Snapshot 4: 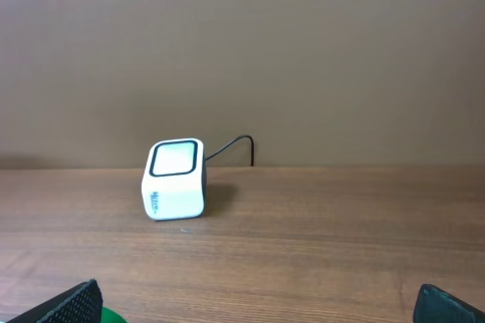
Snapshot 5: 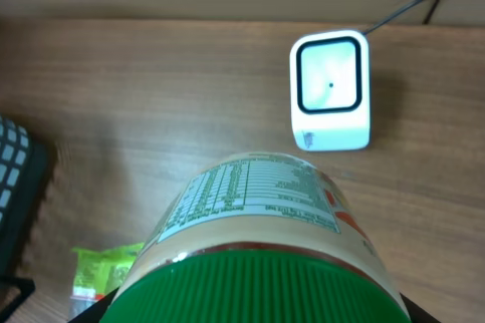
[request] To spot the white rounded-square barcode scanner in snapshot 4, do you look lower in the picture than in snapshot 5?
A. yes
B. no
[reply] A
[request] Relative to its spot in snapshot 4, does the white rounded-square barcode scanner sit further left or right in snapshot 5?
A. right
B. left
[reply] A
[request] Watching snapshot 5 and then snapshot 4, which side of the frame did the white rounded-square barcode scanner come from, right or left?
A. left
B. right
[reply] B
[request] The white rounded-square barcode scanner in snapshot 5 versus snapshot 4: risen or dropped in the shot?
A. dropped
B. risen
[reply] B
